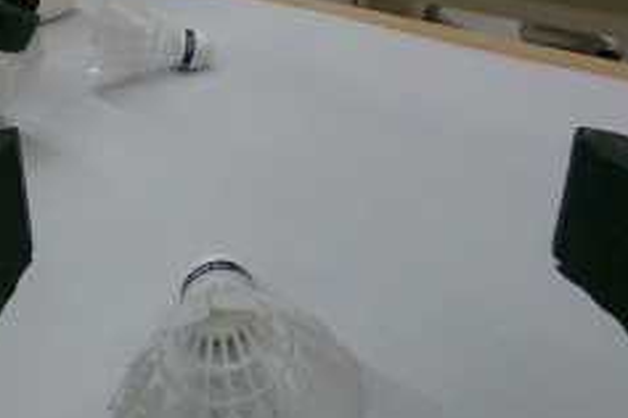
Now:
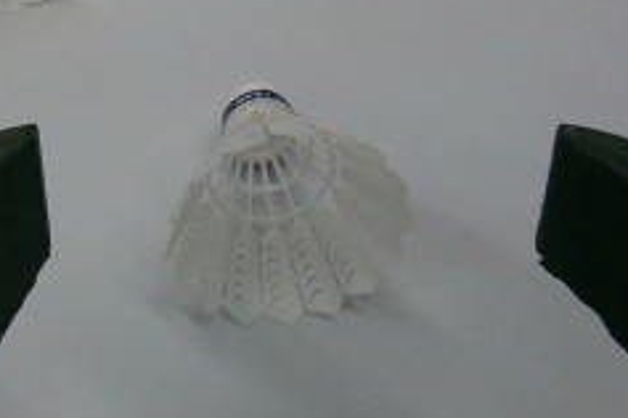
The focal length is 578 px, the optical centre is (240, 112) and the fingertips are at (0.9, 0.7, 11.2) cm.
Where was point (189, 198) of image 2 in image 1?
[135, 380]
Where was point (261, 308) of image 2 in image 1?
out of view
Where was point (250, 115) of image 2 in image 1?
[205, 287]
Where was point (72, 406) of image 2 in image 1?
out of view
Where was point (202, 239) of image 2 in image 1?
out of view
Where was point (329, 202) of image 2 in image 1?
[290, 381]
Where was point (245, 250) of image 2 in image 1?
out of view
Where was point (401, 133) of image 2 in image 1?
[369, 302]
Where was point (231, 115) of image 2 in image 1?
[190, 286]
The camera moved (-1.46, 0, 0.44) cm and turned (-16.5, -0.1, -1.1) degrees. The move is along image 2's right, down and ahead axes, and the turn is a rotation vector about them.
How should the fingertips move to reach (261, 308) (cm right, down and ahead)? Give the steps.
Same point in image 1: out of view, so can't triangulate
Estimated depth ≈ 16.6 cm
Right of the camera = (x - centre x) * depth / focal length = (261 - 240) * 16.6 / 578 = 0.6 cm
Down from the camera = (y - centre y) * depth / focal length = (308 - 112) * 16.6 / 578 = 5.6 cm
Offset = (right, down, depth) - fingertips = (0.6, 5.6, 16.6) - (0.9, 0.7, 11.2) = (-0.3, 4.9, 5.4) cm
Between the fingers? no
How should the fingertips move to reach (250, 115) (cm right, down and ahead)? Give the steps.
Same point in image 1: (205, 287)
Lens distortion: small
Corrected for the turn = (205, 287) rotated by (16.5, 0.1, 1.1) degrees = (206, 115)
Disparity in x = 206 - 250 = -44 px
Pixels from centre = 206 - 240 = -34 px
Depth = (focal length * move right - pixels from centre * move ahead) / disparity = (578 * (-1.46) - (-34) * 0.44) / (-44) = (-843.88 - (-14.96)) / (-44) = -828.92 / (-44) = 18.8 cm
Right of the camera = (x - centre x) * depth / focal length = (250 - 240) * 18.8 / 578 = 0.3 cm
Down from the camera = (y - centre y) * depth / focal length = (115 - 112) * 18.8 / 578 = 0.1 cm
Offset = (right, down, depth) - fingertips = (0.3, 0.1, 18.8) - (0.9, 0.7, 11.2) = (-0.6, -0.6, 7.6) cm
Between the fingers? no
